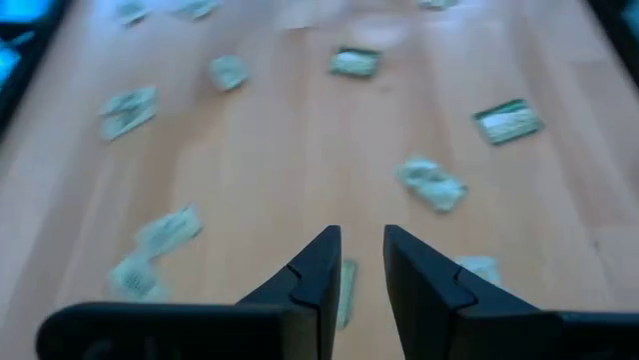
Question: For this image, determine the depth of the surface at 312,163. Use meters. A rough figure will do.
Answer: 0.33

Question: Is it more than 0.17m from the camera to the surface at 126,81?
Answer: Yes

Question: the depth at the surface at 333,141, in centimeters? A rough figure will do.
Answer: 34

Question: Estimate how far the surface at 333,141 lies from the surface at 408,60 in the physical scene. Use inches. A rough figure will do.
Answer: 6

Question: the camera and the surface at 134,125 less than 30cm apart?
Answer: No

